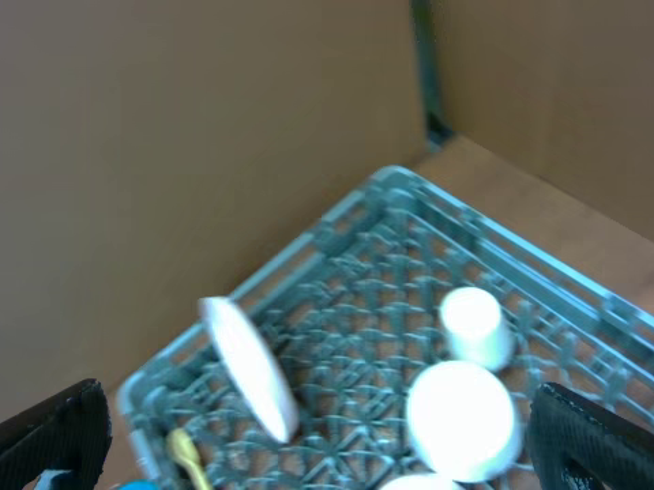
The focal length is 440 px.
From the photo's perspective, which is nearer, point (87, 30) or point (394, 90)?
point (87, 30)

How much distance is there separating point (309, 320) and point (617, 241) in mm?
426

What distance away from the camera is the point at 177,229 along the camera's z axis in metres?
0.578

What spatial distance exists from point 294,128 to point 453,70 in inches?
11.30

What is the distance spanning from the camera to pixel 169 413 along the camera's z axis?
1.932 ft

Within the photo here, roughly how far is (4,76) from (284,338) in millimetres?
434

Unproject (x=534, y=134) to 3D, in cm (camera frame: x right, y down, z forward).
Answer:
(29.7, -15.9, 63.5)

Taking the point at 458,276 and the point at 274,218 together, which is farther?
the point at 274,218

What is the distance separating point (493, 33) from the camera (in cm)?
58.2

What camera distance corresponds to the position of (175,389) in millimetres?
597

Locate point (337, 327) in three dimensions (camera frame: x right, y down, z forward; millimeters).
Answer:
(14, 114, 616)

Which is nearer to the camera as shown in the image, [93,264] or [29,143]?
[29,143]

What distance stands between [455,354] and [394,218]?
0.250 m

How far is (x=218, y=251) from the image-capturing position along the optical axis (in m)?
0.642

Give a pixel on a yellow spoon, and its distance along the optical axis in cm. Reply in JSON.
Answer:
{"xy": [188, 456], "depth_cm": 54.6}

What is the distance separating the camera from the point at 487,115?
69.9 centimetres

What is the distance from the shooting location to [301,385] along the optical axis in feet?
1.897

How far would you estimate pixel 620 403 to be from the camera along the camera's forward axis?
0.473 m
